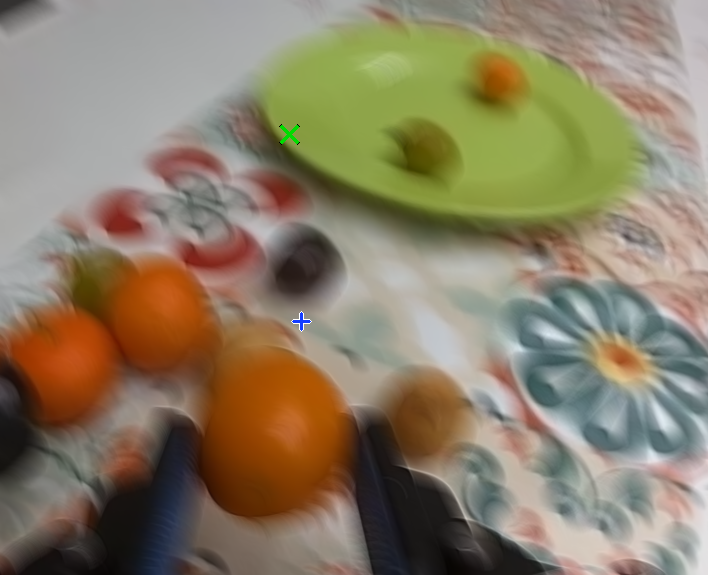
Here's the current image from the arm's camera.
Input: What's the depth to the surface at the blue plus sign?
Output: 8.9 inches, roughly.
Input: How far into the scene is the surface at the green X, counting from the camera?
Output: Roughly 11.1 inches.
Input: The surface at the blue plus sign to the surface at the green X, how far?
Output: Just about 4.1 inches.
